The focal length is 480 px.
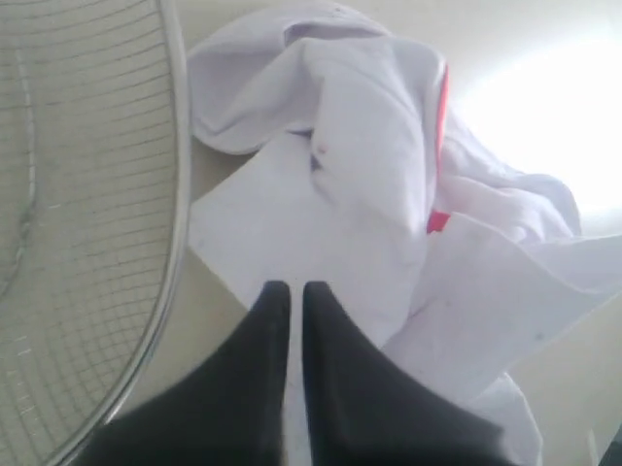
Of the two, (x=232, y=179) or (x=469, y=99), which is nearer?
(x=232, y=179)

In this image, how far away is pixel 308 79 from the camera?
0.233 meters

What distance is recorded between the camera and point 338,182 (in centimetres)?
23.3

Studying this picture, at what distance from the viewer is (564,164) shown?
58.6 centimetres

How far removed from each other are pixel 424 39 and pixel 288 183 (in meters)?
0.247

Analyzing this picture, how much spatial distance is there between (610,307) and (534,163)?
0.934 ft

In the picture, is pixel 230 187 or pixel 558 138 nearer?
pixel 230 187

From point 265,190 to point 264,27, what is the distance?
8.4cm

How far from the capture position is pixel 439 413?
0.059 metres

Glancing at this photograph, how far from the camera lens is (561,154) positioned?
58.3 cm

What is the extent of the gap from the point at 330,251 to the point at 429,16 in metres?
0.283

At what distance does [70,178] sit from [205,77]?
88 millimetres

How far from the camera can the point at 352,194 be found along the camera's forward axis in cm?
23.2

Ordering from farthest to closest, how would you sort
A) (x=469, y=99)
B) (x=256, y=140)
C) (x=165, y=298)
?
1. (x=469, y=99)
2. (x=256, y=140)
3. (x=165, y=298)

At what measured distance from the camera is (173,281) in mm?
198

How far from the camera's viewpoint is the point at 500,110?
494 mm

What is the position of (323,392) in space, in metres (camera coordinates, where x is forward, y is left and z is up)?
(0.068, -0.002, -0.026)

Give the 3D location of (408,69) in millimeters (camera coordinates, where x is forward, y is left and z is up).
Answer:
(237, -49, 70)

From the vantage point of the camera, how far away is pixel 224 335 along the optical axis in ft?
0.934

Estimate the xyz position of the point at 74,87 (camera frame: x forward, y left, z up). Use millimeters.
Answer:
(235, 114, 60)

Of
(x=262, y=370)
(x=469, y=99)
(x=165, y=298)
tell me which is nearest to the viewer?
(x=262, y=370)

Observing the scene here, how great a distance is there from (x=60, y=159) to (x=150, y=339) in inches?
3.99
